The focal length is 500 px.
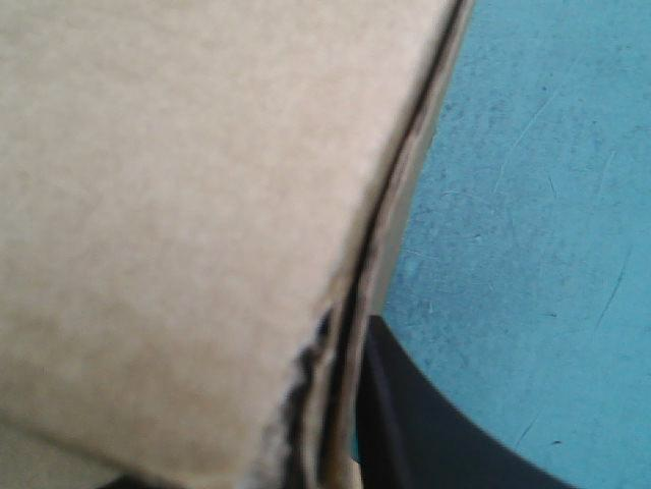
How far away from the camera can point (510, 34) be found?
0.286 meters

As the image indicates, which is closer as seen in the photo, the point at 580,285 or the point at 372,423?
the point at 372,423

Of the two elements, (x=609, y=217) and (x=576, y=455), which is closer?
(x=576, y=455)

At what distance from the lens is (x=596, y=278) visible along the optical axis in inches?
9.62

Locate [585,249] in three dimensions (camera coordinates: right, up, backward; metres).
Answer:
(0.128, -0.014, -0.249)

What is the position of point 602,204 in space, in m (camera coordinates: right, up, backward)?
(0.140, 0.008, -0.254)

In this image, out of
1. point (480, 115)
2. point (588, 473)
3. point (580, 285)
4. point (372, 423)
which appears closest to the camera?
point (372, 423)

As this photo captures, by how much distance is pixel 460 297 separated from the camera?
247mm

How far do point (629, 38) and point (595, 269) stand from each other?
0.437 feet

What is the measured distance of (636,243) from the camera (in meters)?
0.248

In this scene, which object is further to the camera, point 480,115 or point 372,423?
point 480,115

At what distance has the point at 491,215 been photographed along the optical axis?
257 millimetres

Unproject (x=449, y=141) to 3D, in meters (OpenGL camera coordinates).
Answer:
(0.067, 0.043, -0.271)

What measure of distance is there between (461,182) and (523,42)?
0.300 ft

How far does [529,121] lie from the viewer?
10.64 inches

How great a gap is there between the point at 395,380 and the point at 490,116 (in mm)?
217

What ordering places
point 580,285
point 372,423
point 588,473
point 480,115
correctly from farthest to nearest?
point 480,115, point 580,285, point 588,473, point 372,423

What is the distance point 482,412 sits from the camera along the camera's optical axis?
23.1 cm

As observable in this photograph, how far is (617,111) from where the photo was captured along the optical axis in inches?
10.53

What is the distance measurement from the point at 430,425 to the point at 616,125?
24.8cm

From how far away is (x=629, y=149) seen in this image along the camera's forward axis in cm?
26.1

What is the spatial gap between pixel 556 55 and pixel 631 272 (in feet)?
0.403

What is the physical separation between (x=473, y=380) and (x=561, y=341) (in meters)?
0.045
